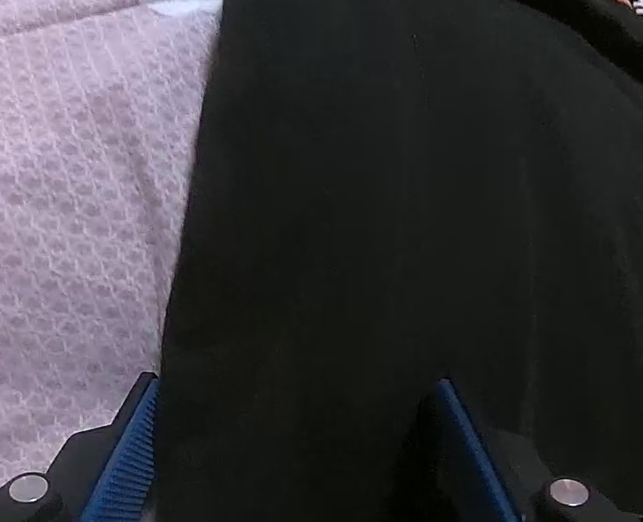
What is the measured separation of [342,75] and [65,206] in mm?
74

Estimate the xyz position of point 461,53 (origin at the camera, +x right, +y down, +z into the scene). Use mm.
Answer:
(47, -69, 163)

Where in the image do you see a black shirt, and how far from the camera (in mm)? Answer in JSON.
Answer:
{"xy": [472, 191], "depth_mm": 139}

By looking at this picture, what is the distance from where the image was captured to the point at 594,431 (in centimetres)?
13.6

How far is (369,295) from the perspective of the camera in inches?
4.64

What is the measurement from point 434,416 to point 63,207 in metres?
0.094

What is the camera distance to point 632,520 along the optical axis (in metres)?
0.068

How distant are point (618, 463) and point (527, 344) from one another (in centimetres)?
5.6

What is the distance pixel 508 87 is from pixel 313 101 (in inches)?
3.21

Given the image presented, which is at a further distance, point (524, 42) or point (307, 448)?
point (524, 42)

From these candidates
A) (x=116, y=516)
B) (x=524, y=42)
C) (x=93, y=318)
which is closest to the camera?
(x=116, y=516)

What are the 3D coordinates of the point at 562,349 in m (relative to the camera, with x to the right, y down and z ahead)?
(0.068, 0.025, 0.138)

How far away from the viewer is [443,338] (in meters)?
0.123

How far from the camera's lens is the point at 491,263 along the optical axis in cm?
13.4

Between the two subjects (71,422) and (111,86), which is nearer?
(71,422)

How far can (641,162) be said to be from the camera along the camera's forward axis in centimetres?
19.4

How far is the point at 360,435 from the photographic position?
110 mm

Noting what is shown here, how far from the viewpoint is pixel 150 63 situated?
128 mm
